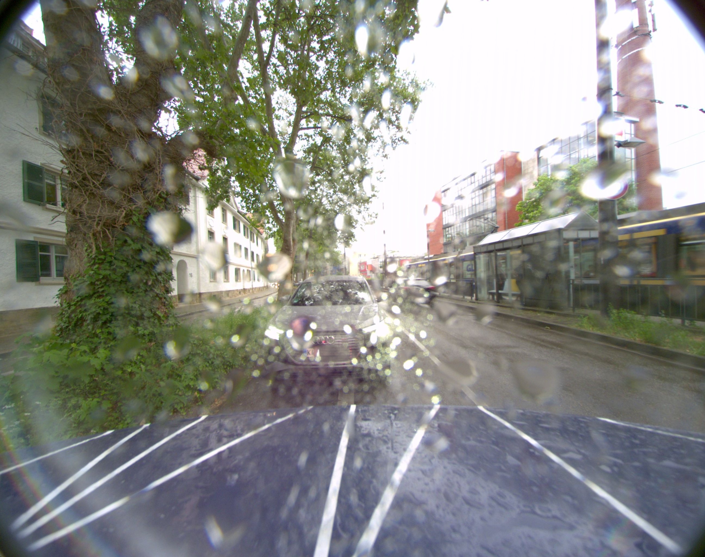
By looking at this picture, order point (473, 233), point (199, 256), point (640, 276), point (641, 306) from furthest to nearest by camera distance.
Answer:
point (473, 233)
point (199, 256)
point (640, 276)
point (641, 306)

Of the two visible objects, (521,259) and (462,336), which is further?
(521,259)

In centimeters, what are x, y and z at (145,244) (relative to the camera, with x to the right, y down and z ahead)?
(-268, -48, 319)

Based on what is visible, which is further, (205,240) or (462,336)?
(205,240)

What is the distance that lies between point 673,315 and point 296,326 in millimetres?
7939

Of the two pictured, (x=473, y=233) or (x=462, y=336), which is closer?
(x=462, y=336)

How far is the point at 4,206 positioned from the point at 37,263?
6.84ft

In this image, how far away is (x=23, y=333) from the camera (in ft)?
29.0

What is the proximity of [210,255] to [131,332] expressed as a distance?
21408 millimetres

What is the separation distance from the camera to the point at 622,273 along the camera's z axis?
26.9 ft

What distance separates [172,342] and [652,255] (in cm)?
1244

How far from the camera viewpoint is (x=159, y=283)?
141 inches

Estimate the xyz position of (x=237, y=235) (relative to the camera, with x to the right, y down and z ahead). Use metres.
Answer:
(-13.88, -5.51, 29.58)

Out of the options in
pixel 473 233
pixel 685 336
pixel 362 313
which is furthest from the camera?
pixel 473 233

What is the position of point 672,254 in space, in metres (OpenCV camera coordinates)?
(9.39, -0.78, 7.31)

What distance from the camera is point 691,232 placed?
6754 millimetres

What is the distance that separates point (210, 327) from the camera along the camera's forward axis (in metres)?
7.31

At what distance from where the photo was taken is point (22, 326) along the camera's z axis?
347 inches

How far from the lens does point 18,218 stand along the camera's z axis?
29.2 ft

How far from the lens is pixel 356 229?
62.8ft

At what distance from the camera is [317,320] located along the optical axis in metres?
3.71

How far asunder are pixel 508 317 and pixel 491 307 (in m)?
2.02

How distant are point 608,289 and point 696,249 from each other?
234 cm
